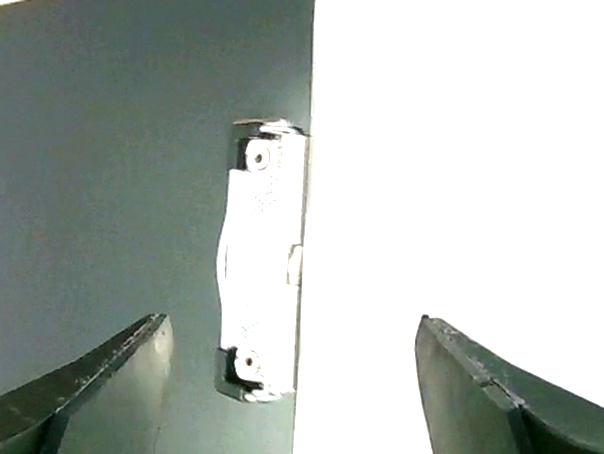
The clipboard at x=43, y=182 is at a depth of 261mm.
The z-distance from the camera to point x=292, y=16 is 199mm.
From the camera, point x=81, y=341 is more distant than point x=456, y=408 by 147mm.
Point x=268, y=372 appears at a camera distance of 200mm.
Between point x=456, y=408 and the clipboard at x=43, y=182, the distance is 218mm.
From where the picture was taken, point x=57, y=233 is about 259mm away.
